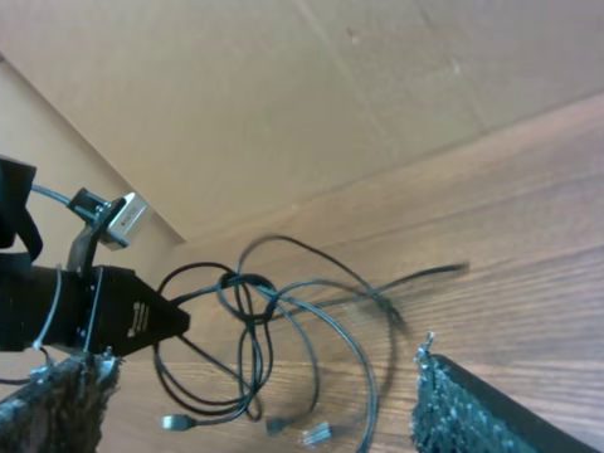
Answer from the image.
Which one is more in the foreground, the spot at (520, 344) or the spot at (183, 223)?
Comparing how far the spot at (520, 344) and the spot at (183, 223) are from the camera, the nearer is the spot at (520, 344).

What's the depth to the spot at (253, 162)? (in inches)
The z-distance from the camera to the spot at (253, 162) is 33 in.

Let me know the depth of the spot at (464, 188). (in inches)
The distance between the lens and the spot at (464, 188) is 22 in.

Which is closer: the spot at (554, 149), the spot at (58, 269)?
Looking at the spot at (554, 149) and the spot at (58, 269), the camera sits closer to the spot at (58, 269).

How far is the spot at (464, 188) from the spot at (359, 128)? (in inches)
The actual distance between the spot at (464, 188) and the spot at (359, 128) is close to 8 in.

